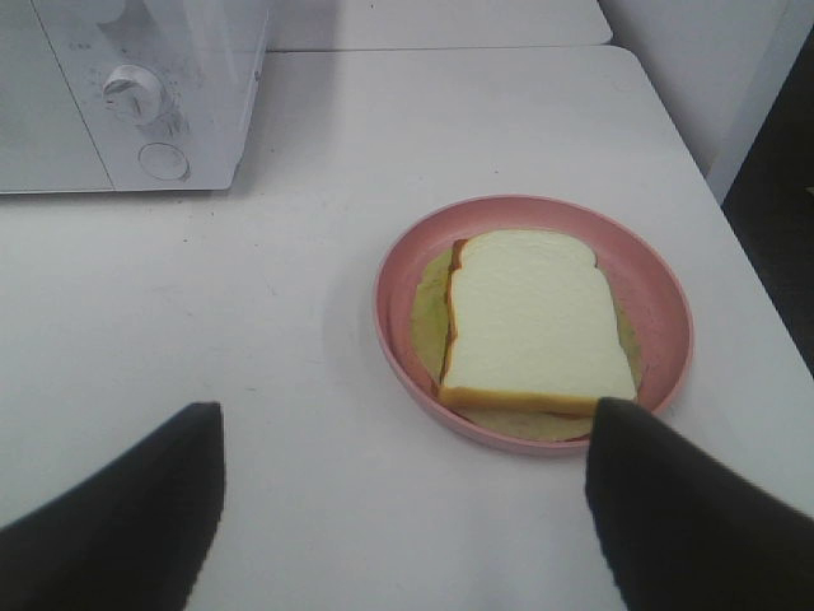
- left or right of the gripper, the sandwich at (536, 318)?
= right
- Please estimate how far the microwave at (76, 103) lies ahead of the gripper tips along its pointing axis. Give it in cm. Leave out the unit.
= 37.3
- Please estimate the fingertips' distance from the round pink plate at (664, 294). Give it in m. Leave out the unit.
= 0.364
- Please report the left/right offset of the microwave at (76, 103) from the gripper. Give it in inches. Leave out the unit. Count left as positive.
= +8.9
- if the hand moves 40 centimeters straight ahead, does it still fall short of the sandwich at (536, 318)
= No
